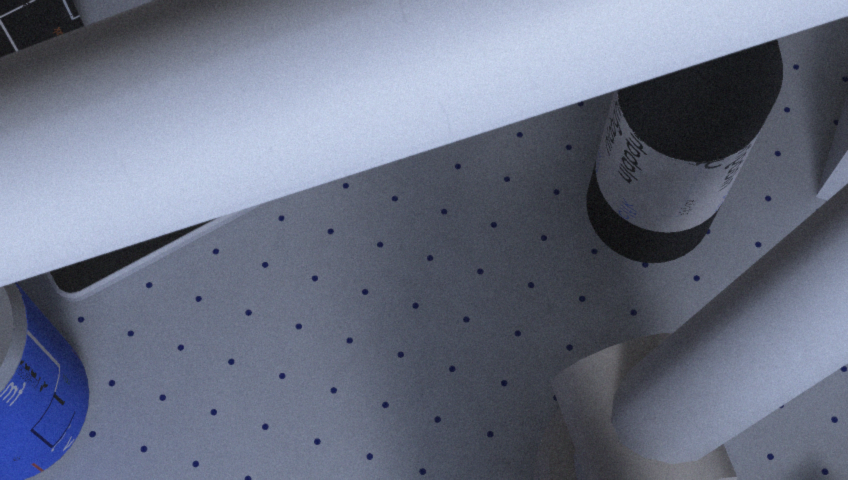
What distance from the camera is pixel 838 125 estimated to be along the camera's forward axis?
0.657m

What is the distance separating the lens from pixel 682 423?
1.495 feet

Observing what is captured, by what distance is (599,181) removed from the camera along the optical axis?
0.604 meters

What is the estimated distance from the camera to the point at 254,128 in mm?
226

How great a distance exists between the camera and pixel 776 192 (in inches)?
25.55

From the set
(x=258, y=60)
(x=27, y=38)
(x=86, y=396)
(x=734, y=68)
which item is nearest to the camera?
(x=258, y=60)

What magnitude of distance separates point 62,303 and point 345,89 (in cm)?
44.1

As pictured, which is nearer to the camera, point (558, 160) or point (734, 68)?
point (734, 68)

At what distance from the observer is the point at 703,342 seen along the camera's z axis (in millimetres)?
429

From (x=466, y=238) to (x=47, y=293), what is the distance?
197 mm

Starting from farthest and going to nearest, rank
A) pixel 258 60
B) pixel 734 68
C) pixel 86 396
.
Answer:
pixel 86 396 > pixel 734 68 > pixel 258 60

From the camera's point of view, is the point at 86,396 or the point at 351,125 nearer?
the point at 351,125

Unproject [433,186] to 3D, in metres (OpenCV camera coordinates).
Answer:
(0.005, -0.026, 0.651)

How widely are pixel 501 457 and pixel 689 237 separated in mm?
130

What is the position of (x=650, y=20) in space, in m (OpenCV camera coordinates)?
(0.035, -0.034, 0.210)

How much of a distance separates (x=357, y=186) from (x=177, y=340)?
112 mm

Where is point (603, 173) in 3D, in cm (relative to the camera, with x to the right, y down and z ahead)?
(7.8, -2.9, 59.3)

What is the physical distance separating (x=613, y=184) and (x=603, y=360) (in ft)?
0.364

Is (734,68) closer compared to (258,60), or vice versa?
(258,60)

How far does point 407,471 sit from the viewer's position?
602mm

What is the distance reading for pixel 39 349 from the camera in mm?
532

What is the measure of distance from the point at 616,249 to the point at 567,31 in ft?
1.411

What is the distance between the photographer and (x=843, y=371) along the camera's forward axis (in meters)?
0.617
